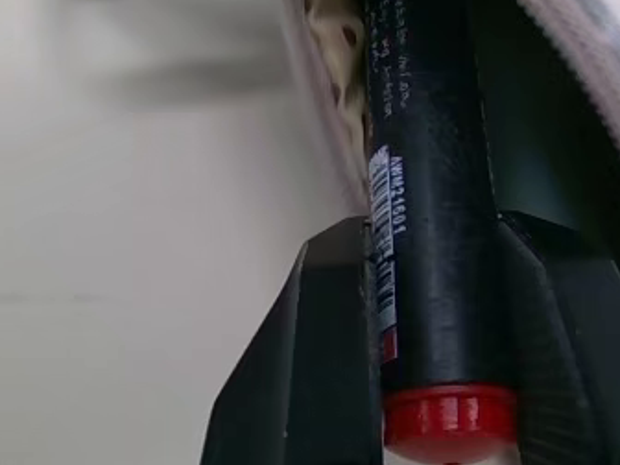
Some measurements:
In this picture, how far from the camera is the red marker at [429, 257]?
About 8.6 cm.
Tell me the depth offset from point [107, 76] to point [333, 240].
About -5.7 cm.
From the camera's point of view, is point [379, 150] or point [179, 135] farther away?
Point [179, 135].
